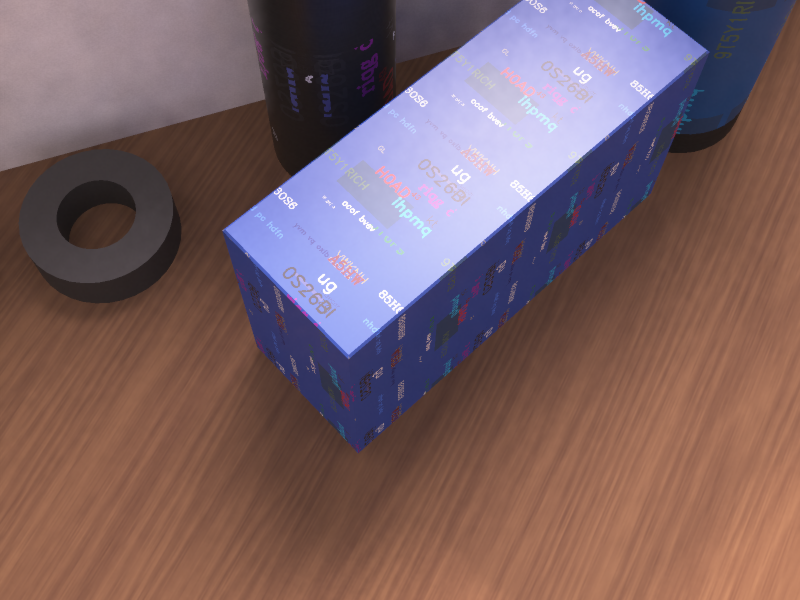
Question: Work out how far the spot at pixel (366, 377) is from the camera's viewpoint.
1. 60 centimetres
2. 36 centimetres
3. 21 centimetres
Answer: 2

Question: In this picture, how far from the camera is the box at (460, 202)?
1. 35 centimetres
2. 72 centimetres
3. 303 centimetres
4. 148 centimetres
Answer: 1

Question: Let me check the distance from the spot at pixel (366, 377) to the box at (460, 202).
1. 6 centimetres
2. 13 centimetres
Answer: 1

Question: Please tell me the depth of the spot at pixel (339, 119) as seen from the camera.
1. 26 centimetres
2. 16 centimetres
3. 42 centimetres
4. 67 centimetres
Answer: 3

